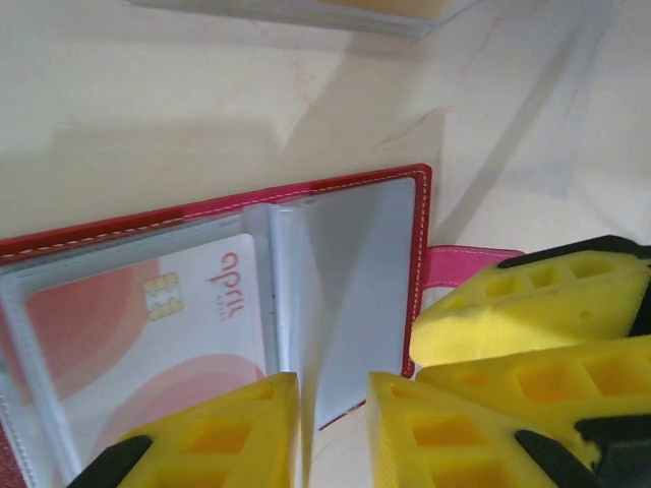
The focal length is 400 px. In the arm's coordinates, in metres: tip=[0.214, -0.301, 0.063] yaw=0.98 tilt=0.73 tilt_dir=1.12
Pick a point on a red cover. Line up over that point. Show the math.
Red cover: pixel (23, 248)
Where the gripper would land: (248, 327)
Error right in the picture ≈ -0.047 m
Error up in the picture ≈ 0.036 m
Picture right, in the arm's axes = (cos(yaw), sin(yaw)) = (cos(0.98), sin(0.98)) = (0.557, 0.830)
Picture up, in the arm's axes = (-sin(yaw), cos(yaw)) = (-0.830, 0.557)
Move = error right * picture right + error up * picture up = -0.047 * (0.557, 0.830) + 0.036 * (-0.830, 0.557) = (-0.056, -0.019) m
Target = tip + move = (0.214, -0.301) + (-0.056, -0.019) = (0.158, -0.320) m
Distance to move = sqrt((-0.056)^2 + (-0.019)^2) = 0.059 m
Lined up before the move (within 0.02 m)? 0.059 >= 0.02, so no
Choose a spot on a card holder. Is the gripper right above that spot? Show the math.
Card holder: pixel (333, 251)
Where the gripper would land: (248, 327)
Error right in the picture ≈ 0.034 m
Error up in the picture ≈ 0.016 m
Picture right, in the arm's axes = (cos(yaw), sin(yaw)) = (cos(0.98), sin(0.98)) = (0.557, 0.830)
Picture up, in the arm's axes = (-sin(yaw), cos(yaw)) = (-0.830, 0.557)
Move = error right * picture right + error up * picture up = 0.034 * (0.557, 0.830) + 0.016 * (-0.830, 0.557) = (0.006, 0.037) m
Target = tip + move = (0.214, -0.301) + (0.006, 0.037) = (0.220, -0.264) m
Distance to move = sqrt(0.006^2 + 0.037^2) = 0.037 m
Lined up (within 0.02 m)? 0.037 >= 0.02, so no
